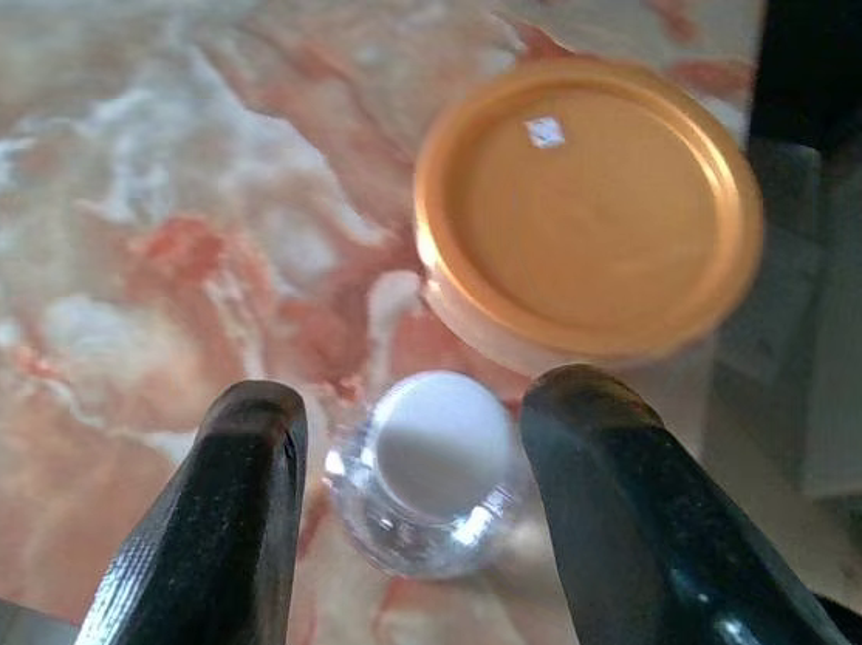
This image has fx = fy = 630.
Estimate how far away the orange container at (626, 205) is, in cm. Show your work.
Actual size ≈ 12.7 cm
Endpoints: (416, 230), (757, 191)
Apparent size = √((757 - 416)² + (230 - 191)²) = 343 px
Depth = focal length × actual size / apparent size = 630 × 12.7 / 343 = 23.3 cm
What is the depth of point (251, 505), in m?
0.07
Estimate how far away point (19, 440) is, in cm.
26.1
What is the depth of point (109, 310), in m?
0.28
